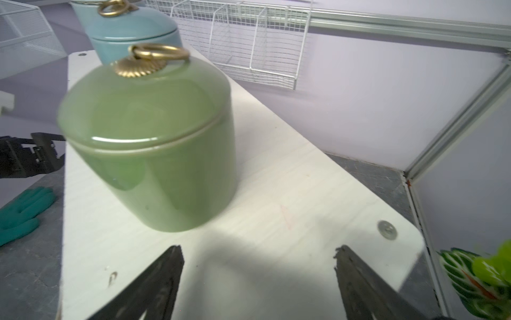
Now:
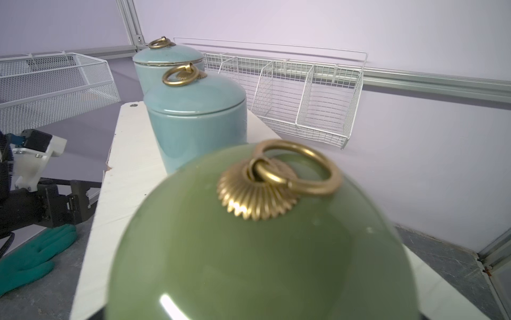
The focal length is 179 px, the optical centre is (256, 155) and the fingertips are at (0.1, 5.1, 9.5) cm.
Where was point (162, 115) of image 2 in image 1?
[104, 42]
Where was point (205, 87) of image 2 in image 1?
[137, 17]
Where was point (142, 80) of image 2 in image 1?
[84, 22]
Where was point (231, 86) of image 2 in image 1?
[162, 18]
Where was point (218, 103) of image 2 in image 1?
[151, 30]
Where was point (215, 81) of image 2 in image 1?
[147, 13]
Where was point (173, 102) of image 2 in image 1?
[111, 30]
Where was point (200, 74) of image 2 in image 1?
[131, 7]
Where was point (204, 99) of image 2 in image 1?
[138, 28]
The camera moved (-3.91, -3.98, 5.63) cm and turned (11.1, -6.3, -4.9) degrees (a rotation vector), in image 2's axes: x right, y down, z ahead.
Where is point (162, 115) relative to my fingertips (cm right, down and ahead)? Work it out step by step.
Same point in image 1: (104, 42)
Lens distortion: small, but non-square pixels can throw off triangulation
Depth by eye: about 11.4 cm
Right of the camera = (x - centre x) * depth / focal length = (162 - 256) * 11.4 / 179 = -6.0 cm
Down from the camera = (y - centre y) * depth / focal length = (115 - 155) * 11.4 / 179 = -2.5 cm
From the fingertips = (right, down, depth) - fingertips = (-6.0, -2.5, 11.4) - (0.1, 5.1, 9.5) = (-6.1, -7.6, 1.9) cm
Is that point where the fingertips would close? no
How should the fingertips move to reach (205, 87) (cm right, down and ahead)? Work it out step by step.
Same point in image 1: (137, 17)
Lens distortion: small, but non-square pixels can throw off triangulation
Depth by eye: about 12.2 cm
Right of the camera: about -3.5 cm
Down from the camera: about -4.4 cm
From the fingertips = (right, down, depth) - fingertips = (-3.5, -4.4, 12.2) - (0.1, 5.1, 9.5) = (-3.6, -9.5, 2.7) cm
Is that point where the fingertips would close? no
